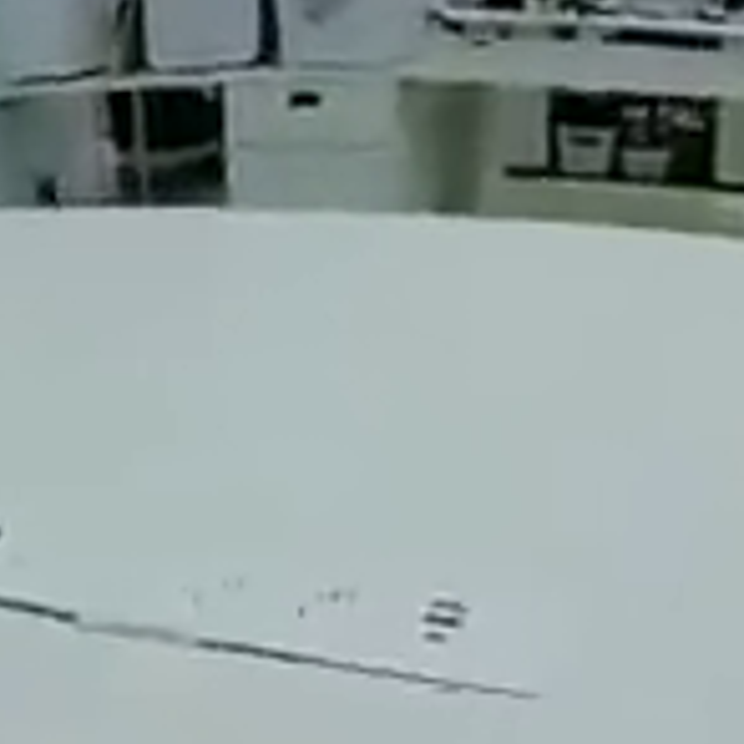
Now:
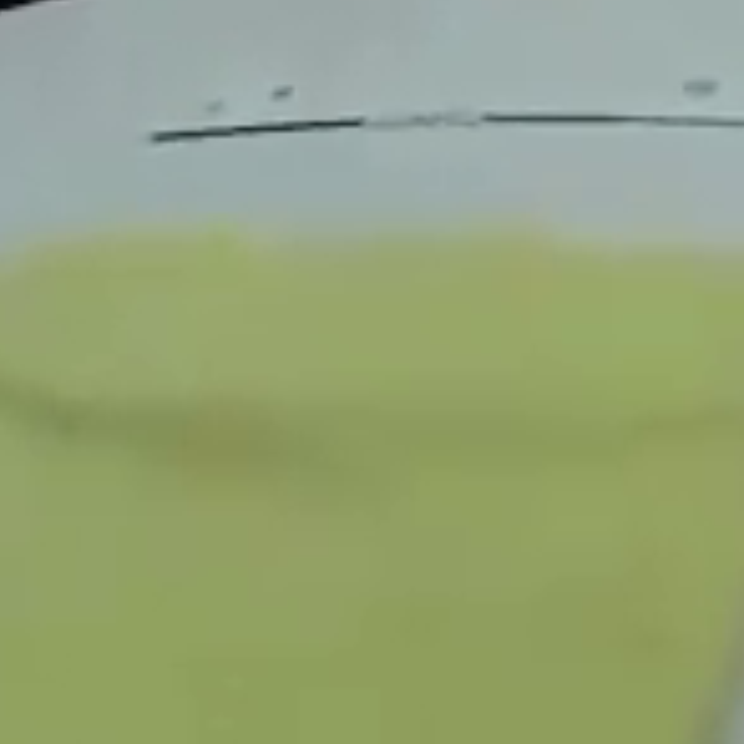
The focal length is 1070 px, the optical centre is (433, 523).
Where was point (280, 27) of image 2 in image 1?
[19, 370]
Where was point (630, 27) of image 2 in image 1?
[386, 462]
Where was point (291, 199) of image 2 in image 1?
out of view
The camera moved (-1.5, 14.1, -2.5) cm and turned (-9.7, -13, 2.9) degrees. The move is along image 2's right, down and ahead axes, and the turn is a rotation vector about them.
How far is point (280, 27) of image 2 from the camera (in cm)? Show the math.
Match in image 1: (19, 370)
Lens distortion: too large to triangulate
Estimated depth ≈ 65.0 cm
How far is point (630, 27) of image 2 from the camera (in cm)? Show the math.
Match in image 1: (386, 462)
Lens distortion: too large to triangulate
Estimated depth ≈ 49.5 cm
